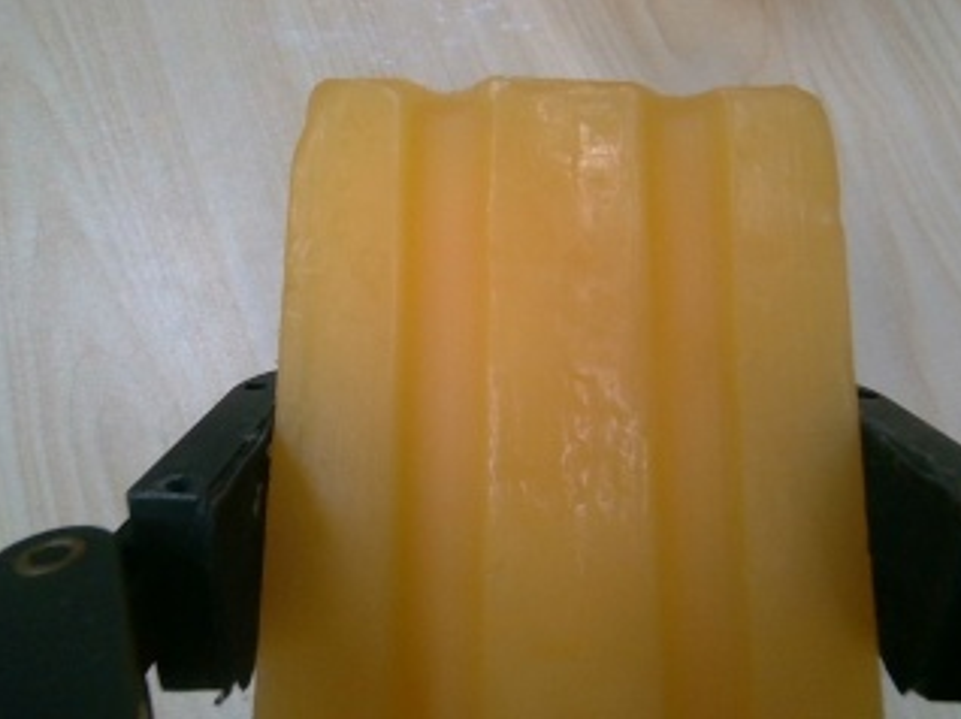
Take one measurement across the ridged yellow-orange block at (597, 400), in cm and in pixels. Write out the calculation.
Physical size ≈ 6.7 cm
Opposite edges: (279, 400), (853, 400)
Size in the image = 853 - 279 = 574 px
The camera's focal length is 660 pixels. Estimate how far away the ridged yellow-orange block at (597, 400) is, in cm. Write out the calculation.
Distance = focal length · physical size / size in the image = 660 · 6.7 / 574 = 7.7 cm
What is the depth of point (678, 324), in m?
0.078
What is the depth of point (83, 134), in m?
0.166
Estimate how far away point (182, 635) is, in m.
0.067
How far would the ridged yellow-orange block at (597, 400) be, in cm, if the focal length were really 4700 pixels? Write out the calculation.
Distance = focal length · physical size / size in the image = 4700 · 6.7 / 574 = 54.9 cm
